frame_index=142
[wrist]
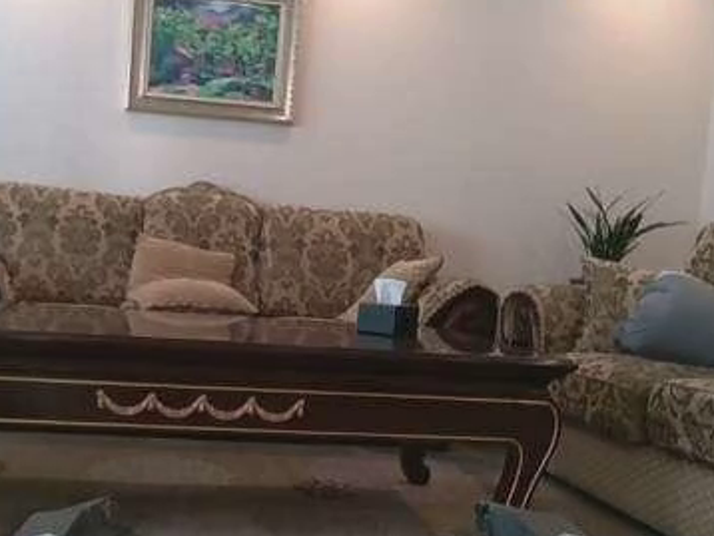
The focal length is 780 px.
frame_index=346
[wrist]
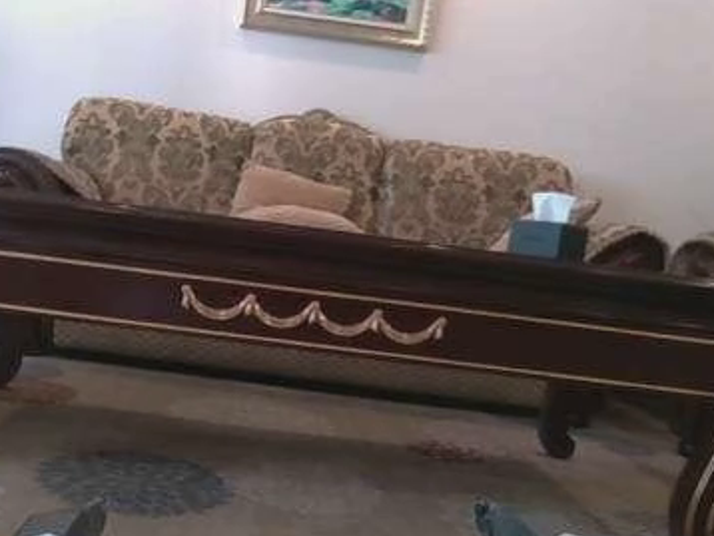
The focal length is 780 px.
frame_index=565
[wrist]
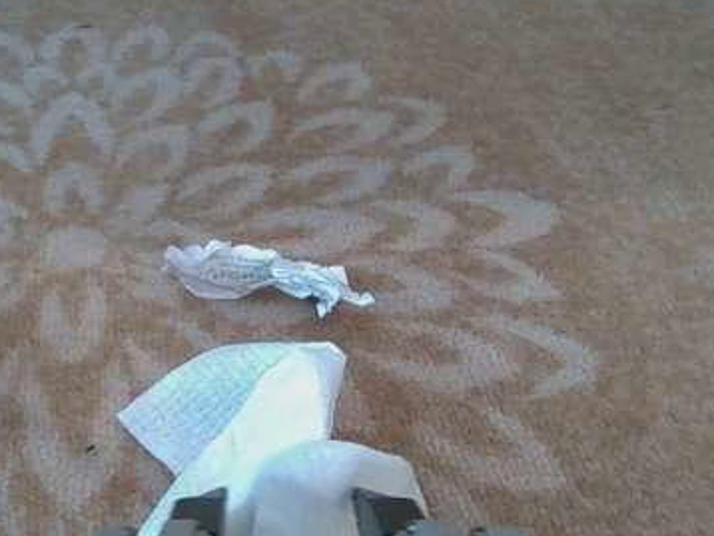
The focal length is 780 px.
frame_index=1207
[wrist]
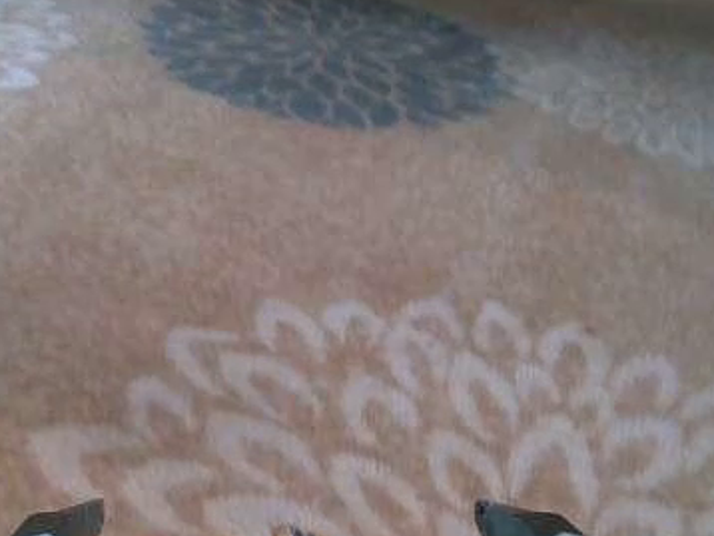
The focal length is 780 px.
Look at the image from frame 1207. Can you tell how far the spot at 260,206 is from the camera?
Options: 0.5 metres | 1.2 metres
0.5 metres
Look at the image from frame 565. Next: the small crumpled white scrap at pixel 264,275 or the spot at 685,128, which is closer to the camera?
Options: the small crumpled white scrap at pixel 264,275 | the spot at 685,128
the small crumpled white scrap at pixel 264,275
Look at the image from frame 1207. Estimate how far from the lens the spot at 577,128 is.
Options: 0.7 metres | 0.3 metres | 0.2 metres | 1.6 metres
0.7 metres
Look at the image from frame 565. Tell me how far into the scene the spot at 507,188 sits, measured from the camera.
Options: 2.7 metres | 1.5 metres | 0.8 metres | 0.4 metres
0.4 metres
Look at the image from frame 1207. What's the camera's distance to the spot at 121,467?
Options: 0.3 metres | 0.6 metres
0.3 metres
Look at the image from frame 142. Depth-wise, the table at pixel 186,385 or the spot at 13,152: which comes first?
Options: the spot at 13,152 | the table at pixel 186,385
the table at pixel 186,385
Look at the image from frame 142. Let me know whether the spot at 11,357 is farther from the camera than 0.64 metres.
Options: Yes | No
Yes
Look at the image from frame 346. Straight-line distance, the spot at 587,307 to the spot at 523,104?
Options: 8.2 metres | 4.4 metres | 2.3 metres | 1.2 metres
2.3 metres
